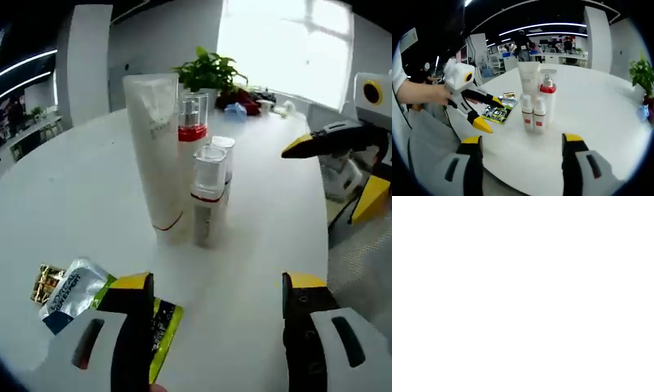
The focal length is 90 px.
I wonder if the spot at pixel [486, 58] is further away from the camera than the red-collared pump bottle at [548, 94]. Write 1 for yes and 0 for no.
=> 1
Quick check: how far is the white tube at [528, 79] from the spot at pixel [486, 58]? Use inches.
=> The straight-line distance between the white tube at [528, 79] and the spot at pixel [486, 58] is 159.0 inches.
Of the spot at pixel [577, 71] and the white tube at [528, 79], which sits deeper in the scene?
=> Between the spot at pixel [577, 71] and the white tube at [528, 79], the one lying at greater depth is the spot at pixel [577, 71].
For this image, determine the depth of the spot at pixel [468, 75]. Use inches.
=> The spot at pixel [468, 75] is at a depth of 6.6 inches.
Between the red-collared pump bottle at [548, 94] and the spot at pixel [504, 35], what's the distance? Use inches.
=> The 3D distance between the red-collared pump bottle at [548, 94] and the spot at pixel [504, 35] comes to 216.4 inches.
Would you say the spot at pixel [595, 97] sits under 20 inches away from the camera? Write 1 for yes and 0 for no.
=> 1
